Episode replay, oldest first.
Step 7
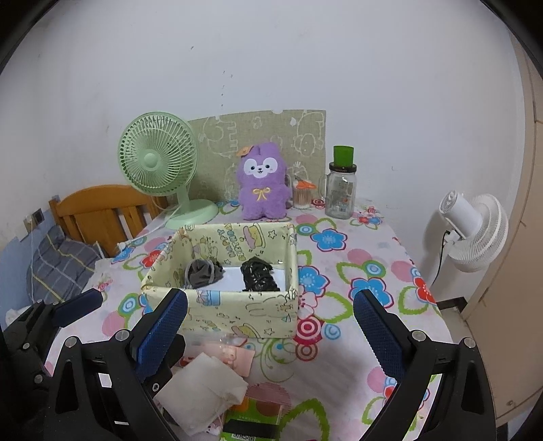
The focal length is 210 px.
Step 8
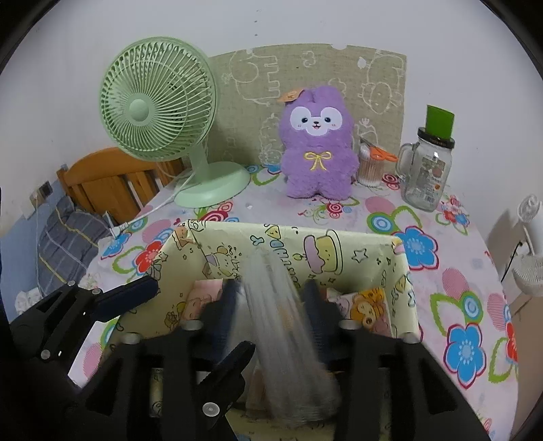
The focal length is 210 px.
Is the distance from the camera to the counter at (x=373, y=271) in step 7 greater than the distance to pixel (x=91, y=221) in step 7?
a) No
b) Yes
a
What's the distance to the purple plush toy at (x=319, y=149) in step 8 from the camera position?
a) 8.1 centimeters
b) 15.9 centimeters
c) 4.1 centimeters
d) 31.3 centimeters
d
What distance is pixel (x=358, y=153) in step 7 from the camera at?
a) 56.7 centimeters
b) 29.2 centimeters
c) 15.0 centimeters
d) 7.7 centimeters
a
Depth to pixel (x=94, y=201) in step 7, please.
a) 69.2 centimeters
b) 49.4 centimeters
a
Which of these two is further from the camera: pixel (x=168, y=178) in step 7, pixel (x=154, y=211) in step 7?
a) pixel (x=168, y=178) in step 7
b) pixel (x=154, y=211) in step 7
b
